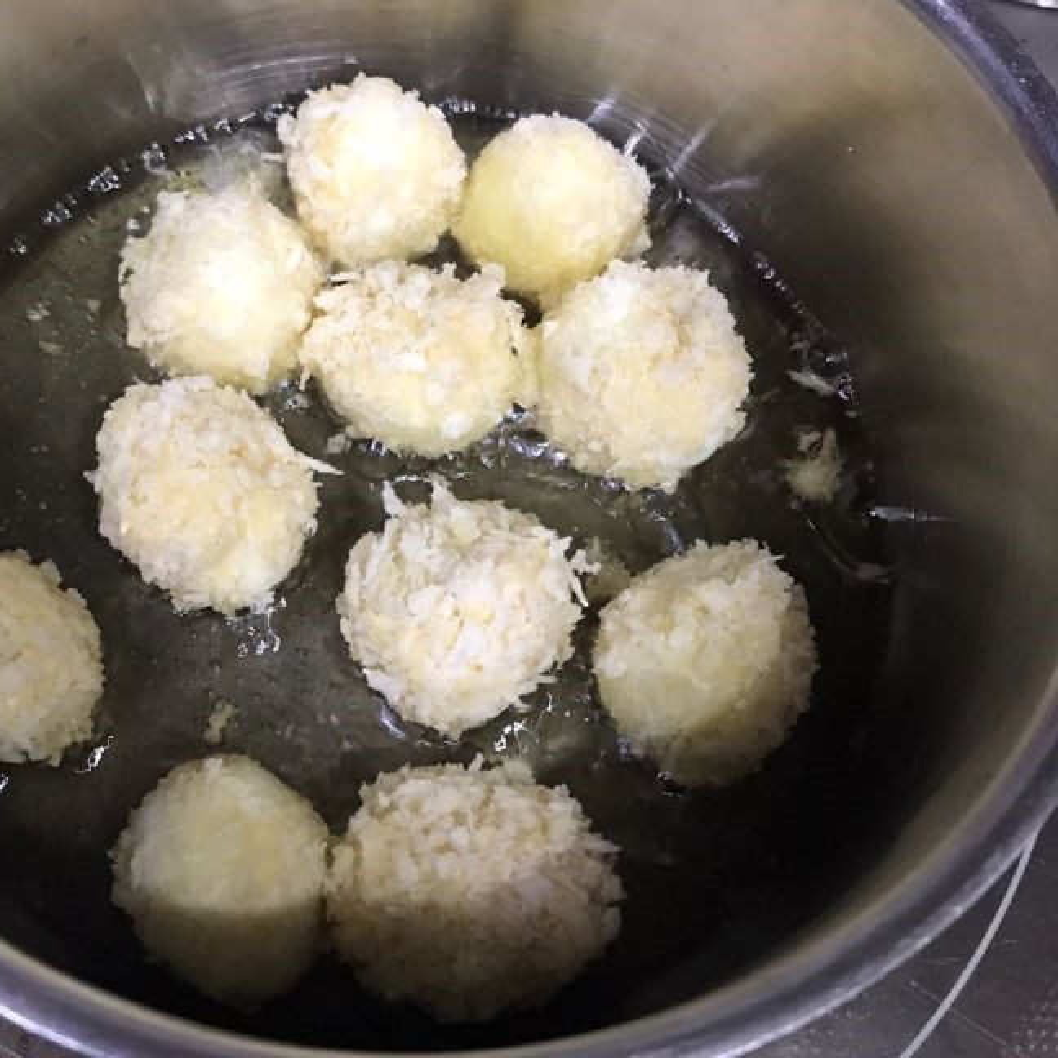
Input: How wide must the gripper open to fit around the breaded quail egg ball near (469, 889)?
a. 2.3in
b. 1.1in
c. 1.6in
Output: c.
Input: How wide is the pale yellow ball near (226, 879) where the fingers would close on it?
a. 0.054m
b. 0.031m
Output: b.
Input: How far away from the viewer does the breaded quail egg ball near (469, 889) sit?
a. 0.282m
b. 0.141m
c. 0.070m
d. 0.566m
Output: a.
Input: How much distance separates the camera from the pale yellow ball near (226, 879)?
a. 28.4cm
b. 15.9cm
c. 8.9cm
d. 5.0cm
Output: a.
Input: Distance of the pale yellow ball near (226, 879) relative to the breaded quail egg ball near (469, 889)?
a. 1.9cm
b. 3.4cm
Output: b.
